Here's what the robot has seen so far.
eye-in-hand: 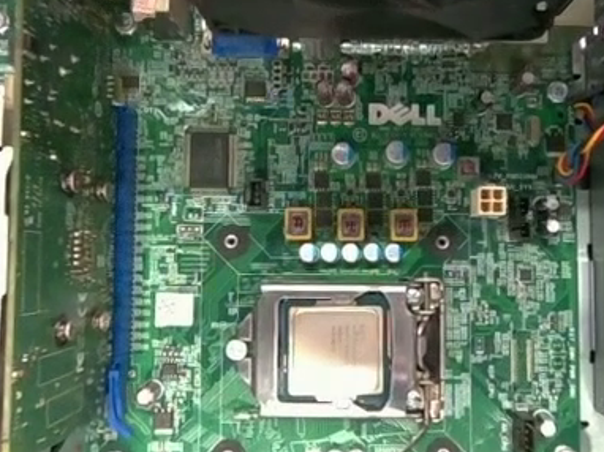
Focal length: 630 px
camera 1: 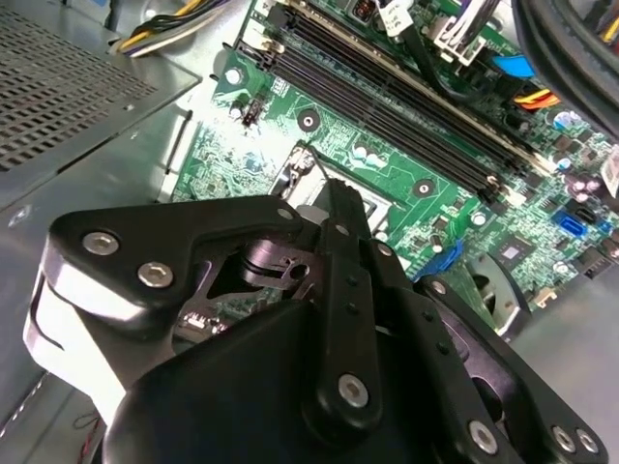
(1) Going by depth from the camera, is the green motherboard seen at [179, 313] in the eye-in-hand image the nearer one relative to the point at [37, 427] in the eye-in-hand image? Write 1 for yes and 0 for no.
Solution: 0
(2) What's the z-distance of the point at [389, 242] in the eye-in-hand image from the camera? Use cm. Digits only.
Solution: 22.1
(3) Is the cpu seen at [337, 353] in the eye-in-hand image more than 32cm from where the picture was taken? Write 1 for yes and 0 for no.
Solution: 0
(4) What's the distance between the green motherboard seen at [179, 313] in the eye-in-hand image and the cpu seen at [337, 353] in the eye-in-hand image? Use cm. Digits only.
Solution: 5.7
